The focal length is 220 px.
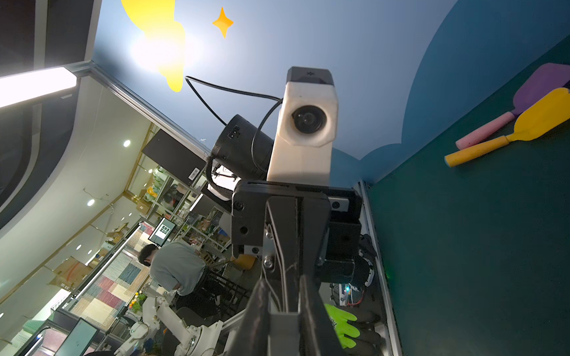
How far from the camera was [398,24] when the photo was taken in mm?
516

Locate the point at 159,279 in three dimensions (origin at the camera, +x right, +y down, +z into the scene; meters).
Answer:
(-1.366, 1.025, 2.474)

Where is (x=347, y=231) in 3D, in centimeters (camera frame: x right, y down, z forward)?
(4.7, 3.6, 16.9)

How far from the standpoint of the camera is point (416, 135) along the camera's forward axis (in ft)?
2.138

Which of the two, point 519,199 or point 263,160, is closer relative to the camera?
point 263,160

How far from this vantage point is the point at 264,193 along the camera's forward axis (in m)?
0.157

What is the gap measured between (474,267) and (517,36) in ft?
1.607

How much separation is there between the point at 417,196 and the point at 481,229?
15.8 cm

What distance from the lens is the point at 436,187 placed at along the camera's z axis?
0.507 m

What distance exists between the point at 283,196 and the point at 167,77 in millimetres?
713

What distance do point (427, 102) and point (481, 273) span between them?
415mm

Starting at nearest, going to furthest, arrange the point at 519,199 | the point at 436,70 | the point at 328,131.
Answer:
the point at 328,131 → the point at 519,199 → the point at 436,70

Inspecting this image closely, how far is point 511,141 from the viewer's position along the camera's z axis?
1.392 ft

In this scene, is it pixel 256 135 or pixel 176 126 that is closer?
pixel 256 135

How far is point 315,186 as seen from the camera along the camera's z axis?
0.538 ft

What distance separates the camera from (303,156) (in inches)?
6.11

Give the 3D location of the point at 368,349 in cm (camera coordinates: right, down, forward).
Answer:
(14.9, 28.7, 42.4)

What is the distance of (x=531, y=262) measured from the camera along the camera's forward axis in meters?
0.319

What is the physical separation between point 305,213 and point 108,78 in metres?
0.881

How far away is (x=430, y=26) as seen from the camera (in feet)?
1.667

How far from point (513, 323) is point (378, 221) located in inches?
12.08

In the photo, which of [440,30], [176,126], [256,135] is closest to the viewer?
[256,135]

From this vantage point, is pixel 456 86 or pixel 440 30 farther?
pixel 456 86
